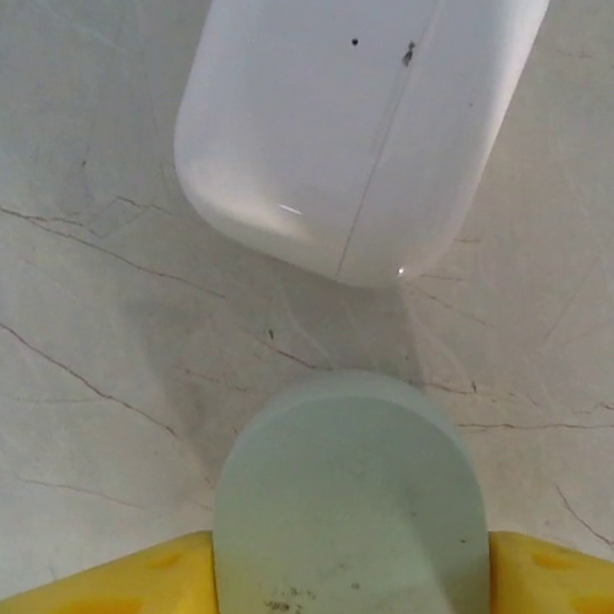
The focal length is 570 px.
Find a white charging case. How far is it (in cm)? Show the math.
Location: (340, 119)
Edges: (196, 53), (488, 154)
Span in pixels = √((488 - 196)² + (154 - 53)²) = 309 px
Real span ≈ 4.3 cm
Depth = focal length · real span / span in pixels = 570 · 4.3 / 309 = 7.9 cm
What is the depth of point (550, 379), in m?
0.101
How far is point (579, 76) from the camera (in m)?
0.092
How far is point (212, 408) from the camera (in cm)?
10.3
